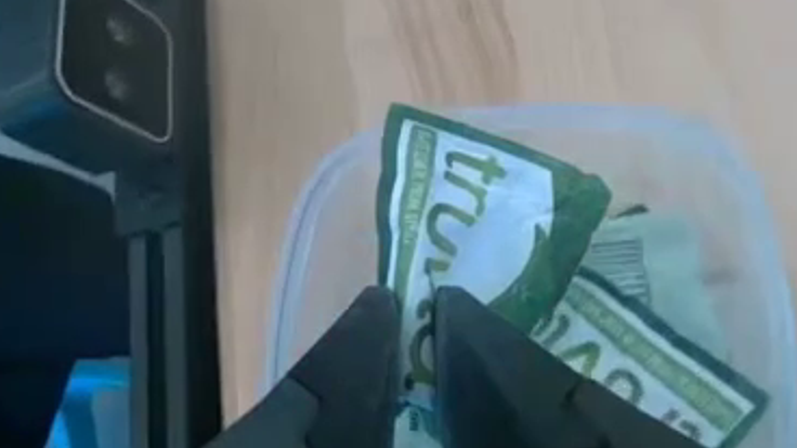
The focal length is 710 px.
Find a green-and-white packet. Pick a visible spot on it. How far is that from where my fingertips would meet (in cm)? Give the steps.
Where the fingertips would meet: pixel (414, 335), depth: about 10.9 cm
Green-and-white packet: pixel (611, 340), depth: about 11.4 cm
Forward = object depth - fingertip depth = 11.4 - 10.9 = 0.5 cm
Right of the fingertips: about 3.3 cm
Down from the fingertips: about 0.2 cm
Straight-line distance = sqrt(forward^2 + right^2 + down^2) = sqrt(0.5^2 + 3.3^2 + 0.2^2) = 3.3 cm
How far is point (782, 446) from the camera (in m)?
0.139
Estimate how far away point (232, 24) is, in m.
0.229
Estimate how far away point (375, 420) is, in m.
0.067
